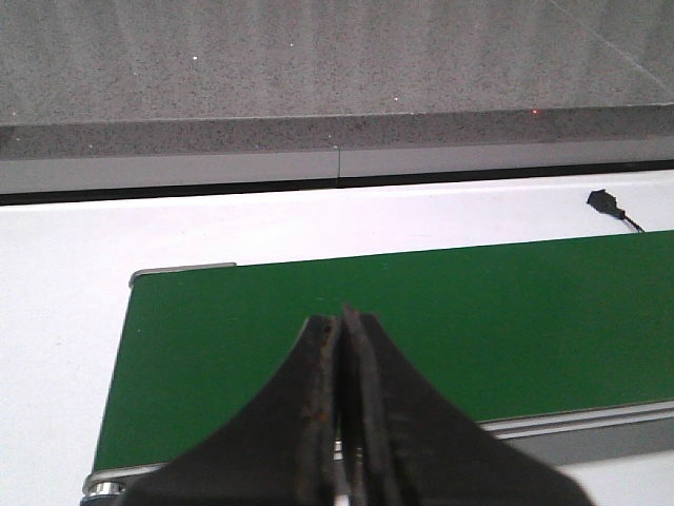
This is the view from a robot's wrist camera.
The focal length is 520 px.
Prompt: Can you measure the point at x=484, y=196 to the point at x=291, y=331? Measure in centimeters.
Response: about 32.9 cm

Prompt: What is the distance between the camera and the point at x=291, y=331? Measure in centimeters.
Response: about 36.0 cm

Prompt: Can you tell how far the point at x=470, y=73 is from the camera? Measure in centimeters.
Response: about 62.1 cm

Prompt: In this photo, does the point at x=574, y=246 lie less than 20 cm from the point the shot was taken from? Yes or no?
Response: no

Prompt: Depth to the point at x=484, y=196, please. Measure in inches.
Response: about 23.5 in

